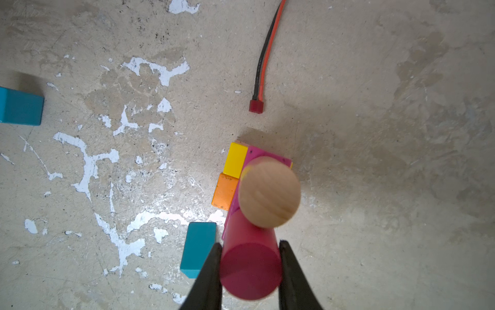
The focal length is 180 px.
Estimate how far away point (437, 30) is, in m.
0.18
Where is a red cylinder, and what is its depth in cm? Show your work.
Location: (250, 261)
Opposite edges: (222, 251), (280, 260)
Span in pixels = sqrt((280 - 222)^2 + (260 - 251)^2) = 59 px
Physical span ≈ 2.7 cm
Depth = focal length * physical span / span in pixels = 180 * 2.7 / 59 = 8.2 cm
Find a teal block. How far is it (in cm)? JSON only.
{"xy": [201, 231], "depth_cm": 18.2}
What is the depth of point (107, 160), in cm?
18.6
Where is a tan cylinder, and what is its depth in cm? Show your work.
Location: (269, 182)
Opposite edges: (238, 192), (300, 192)
Span in pixels = 300 - 238 = 62 px
Physical span ≈ 2.9 cm
Depth = focal length * physical span / span in pixels = 180 * 2.9 / 62 = 8.4 cm
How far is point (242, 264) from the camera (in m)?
0.08
